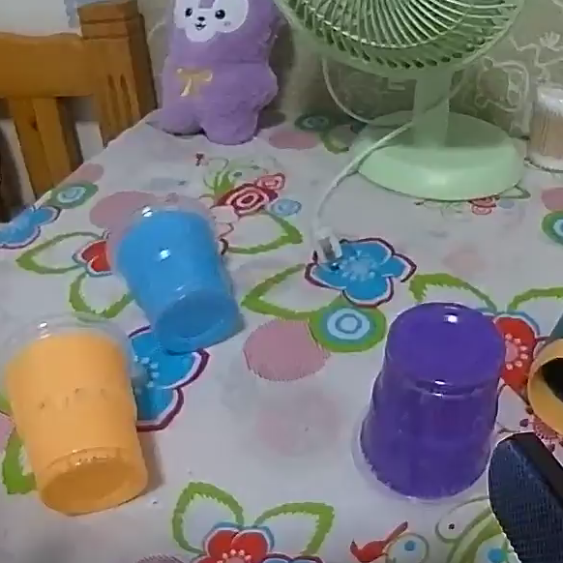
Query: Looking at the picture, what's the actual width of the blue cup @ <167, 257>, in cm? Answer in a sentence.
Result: From the image, the width of the blue cup @ <167, 257> is estimated at 5.8 cm.
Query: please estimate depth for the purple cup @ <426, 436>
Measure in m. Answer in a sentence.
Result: Relative to the camera, the purple cup @ <426, 436> sits at a depth of 0.242 m.
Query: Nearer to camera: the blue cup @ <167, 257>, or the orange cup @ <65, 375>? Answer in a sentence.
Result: Comparing the blue cup @ <167, 257> and the orange cup @ <65, 375>, the smaller distance from the camera belongs to the orange cup.
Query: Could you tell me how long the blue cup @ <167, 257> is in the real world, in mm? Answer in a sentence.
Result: The real-world length of the blue cup @ <167, 257> comes to approximately 97 mm.
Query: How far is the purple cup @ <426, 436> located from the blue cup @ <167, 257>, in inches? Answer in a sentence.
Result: In the real scene, the purple cup @ <426, 436> and the blue cup @ <167, 257> are separated by 7.2 in, point to point.
